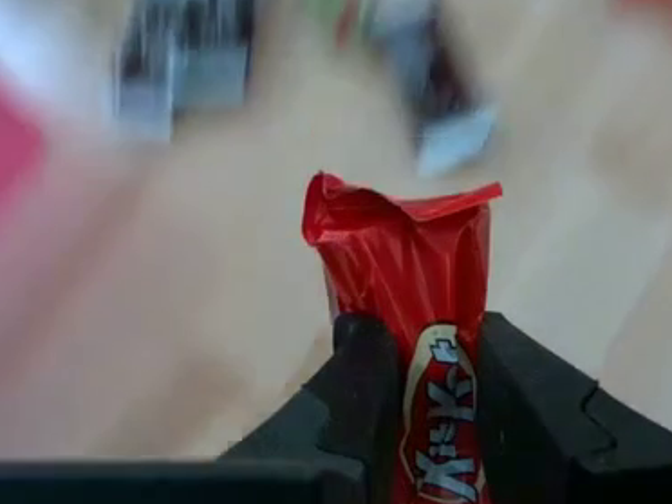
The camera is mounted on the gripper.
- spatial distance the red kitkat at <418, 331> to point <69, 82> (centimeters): 22.7
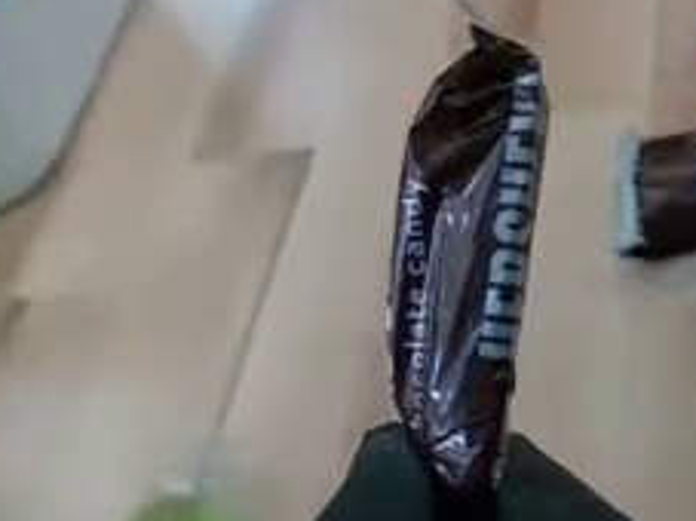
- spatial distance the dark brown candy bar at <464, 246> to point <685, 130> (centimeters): 14.3
